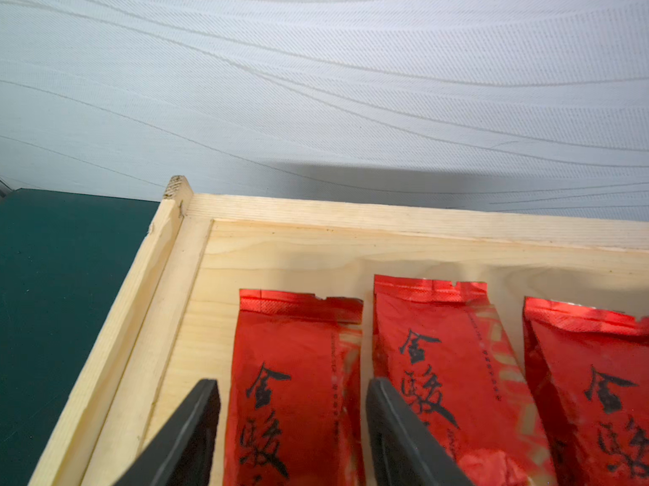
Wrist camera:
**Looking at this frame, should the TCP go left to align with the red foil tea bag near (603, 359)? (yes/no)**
no

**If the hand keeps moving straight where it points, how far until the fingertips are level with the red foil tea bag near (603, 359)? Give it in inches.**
0.6 inches

